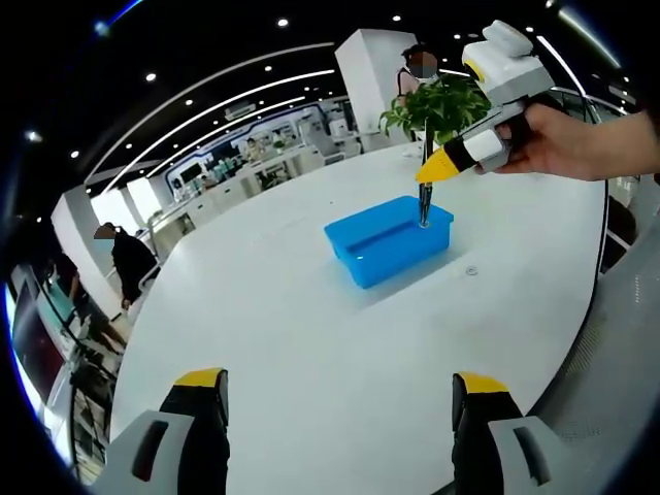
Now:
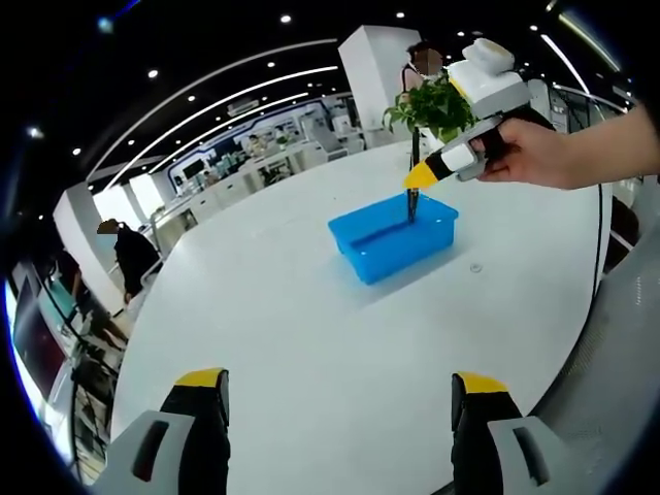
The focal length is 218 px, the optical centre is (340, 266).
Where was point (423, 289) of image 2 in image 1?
[419, 292]
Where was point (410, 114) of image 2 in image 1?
[406, 118]
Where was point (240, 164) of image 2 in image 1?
[238, 168]
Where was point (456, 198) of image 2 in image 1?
[451, 202]
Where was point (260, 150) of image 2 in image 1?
[257, 154]
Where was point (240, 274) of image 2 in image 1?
[238, 279]
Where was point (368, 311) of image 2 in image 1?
[365, 315]
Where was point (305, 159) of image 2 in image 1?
[302, 163]
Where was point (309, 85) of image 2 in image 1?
[306, 88]
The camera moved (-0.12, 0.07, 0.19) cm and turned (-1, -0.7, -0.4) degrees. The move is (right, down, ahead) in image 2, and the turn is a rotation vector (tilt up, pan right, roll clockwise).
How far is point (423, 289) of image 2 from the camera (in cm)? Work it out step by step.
In image 1: (419, 292)
Lens distortion: small
Corrected for the turn = (419, 292) rotated by (1, 0.7, 0.4) degrees = (422, 289)
Disparity in x = 422 - 423 = -1 px, too small to triangulate
Depth ≈ 25.8 cm
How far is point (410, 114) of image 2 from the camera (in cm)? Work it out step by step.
In image 1: (406, 118)
Lens distortion: too large to triangulate
Depth ≈ 57.3 cm
